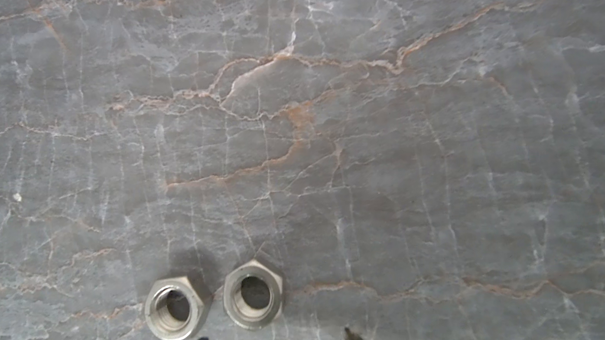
Q: Could you tell me whether the nut seen at (177, 301) would fit into a gap 1 centimetre wide? Yes or no?
A: no
